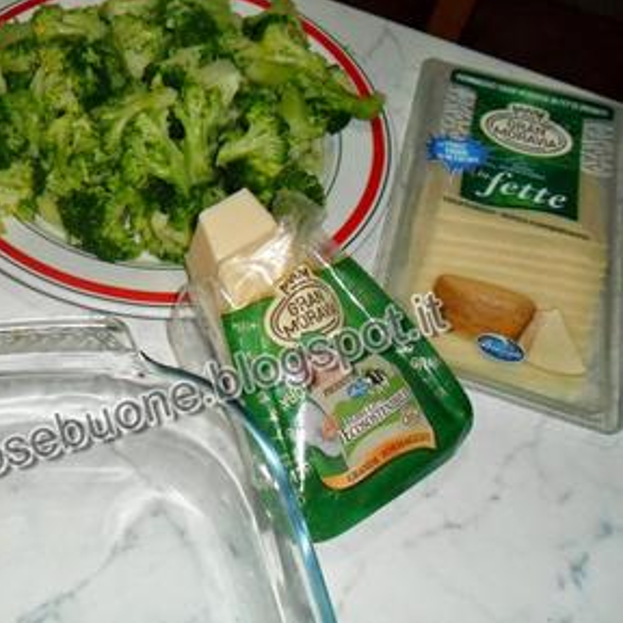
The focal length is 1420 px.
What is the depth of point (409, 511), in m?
0.668
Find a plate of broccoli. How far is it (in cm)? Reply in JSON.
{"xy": [139, 130], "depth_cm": 71.0}
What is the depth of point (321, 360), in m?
0.650
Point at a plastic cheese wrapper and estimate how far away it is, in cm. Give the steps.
Pixel: (316, 360)
Endpoints: (208, 213), (407, 485)
Apparent size = √((407 − 208)² + (485 − 213)²) = 337 px
Real size ≈ 15.5 cm
Distance = focal length × real size ÷ apparent size = 1420 × 15.5 ÷ 337 = 65.3 cm
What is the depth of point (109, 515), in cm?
67.7
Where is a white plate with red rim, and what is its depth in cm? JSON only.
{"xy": [139, 275], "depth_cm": 70.7}
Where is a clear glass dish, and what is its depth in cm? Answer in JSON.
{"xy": [27, 522], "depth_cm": 67.4}
